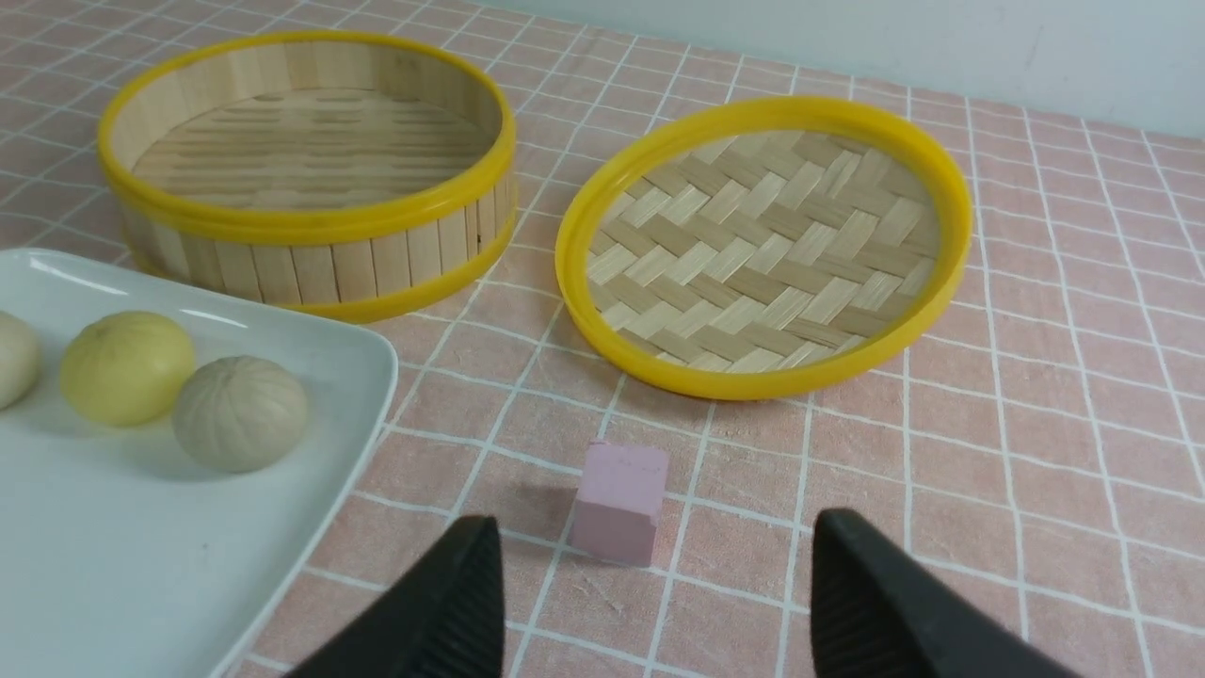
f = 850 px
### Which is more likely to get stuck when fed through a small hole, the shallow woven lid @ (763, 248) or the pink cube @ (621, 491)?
the shallow woven lid

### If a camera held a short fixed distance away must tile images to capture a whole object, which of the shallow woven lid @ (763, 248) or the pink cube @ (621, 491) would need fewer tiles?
the pink cube

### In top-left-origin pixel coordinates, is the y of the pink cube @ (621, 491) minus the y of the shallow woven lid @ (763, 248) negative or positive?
positive

